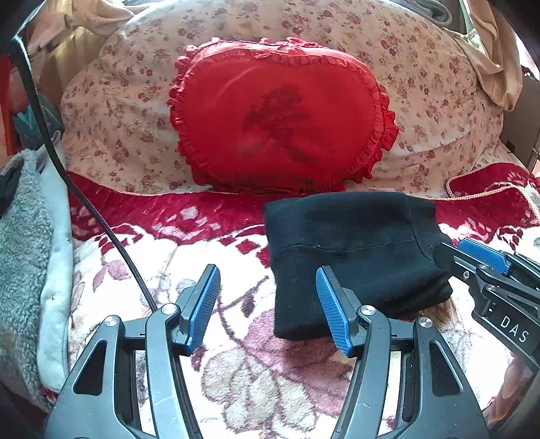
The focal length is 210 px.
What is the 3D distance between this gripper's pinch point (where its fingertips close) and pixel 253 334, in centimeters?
8.5

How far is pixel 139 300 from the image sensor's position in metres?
0.19

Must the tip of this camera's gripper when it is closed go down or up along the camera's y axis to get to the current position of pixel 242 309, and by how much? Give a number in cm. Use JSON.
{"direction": "down", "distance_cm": 5.3}

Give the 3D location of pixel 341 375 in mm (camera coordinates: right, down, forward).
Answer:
(67, 140, 141)

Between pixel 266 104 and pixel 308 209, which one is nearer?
pixel 308 209

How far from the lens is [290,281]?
161mm

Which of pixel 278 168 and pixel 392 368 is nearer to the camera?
pixel 392 368

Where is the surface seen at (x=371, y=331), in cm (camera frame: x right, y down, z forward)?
(3.8, 4.1, 6.2)

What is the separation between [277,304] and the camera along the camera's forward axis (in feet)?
0.52

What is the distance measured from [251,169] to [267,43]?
0.789 feet

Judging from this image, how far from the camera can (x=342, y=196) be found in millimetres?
214

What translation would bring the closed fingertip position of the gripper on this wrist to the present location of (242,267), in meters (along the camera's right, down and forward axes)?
(-0.028, 0.017, 0.097)

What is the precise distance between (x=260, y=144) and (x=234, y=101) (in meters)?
0.08

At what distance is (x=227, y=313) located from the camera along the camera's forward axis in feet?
0.62

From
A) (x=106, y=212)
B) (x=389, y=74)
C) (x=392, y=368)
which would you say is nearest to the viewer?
(x=392, y=368)

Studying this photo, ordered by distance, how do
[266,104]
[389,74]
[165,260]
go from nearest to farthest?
[165,260] < [266,104] < [389,74]

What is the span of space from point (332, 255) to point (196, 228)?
18.6 cm

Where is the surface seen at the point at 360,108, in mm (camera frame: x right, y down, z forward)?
(158, -191, 290)

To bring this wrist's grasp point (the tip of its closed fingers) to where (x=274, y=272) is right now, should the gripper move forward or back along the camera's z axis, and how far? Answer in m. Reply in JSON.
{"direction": "forward", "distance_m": 0.048}

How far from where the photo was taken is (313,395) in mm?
130

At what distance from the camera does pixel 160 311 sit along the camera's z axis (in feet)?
0.23

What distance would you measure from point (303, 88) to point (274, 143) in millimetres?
102

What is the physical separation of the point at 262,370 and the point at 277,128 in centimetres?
31.6

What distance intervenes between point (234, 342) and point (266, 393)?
58 millimetres

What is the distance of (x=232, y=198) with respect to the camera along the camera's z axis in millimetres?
335

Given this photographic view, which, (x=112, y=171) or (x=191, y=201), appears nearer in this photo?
(x=191, y=201)

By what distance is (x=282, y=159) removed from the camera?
1.074ft
